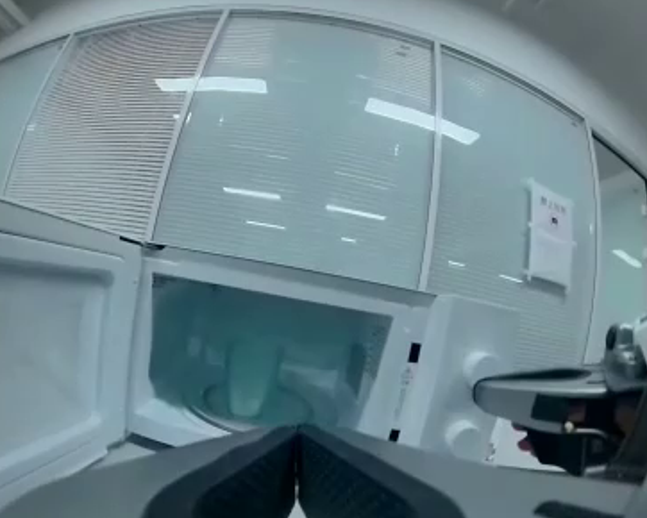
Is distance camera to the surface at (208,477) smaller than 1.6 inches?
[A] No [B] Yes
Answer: [A] No
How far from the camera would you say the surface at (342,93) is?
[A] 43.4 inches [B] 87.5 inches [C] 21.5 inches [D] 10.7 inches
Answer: [A] 43.4 inches
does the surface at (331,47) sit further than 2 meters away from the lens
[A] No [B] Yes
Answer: [A] No
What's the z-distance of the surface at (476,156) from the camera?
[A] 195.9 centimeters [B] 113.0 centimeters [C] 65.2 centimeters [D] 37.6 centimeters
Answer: [B] 113.0 centimeters
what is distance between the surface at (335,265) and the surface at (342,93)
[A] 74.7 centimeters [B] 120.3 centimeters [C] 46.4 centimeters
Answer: [A] 74.7 centimeters
